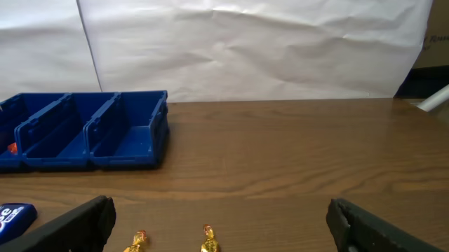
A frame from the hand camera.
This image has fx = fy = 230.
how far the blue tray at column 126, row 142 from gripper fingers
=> That's about 392mm.
